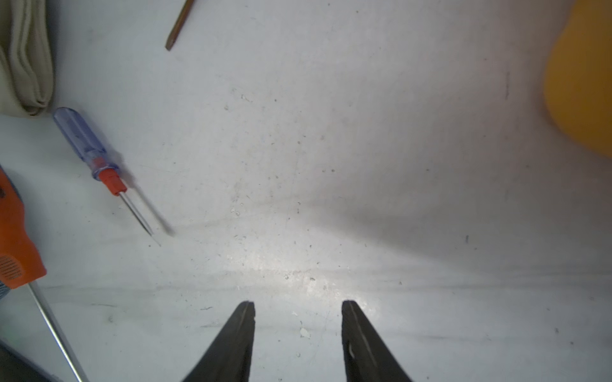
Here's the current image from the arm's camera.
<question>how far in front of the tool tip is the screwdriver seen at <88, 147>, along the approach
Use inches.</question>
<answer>5.1 inches</answer>
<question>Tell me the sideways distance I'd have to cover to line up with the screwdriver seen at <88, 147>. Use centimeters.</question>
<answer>19.5 centimeters to the left</answer>
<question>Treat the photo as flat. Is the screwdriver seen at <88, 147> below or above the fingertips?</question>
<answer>above</answer>
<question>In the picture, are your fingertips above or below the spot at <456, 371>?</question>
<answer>above</answer>
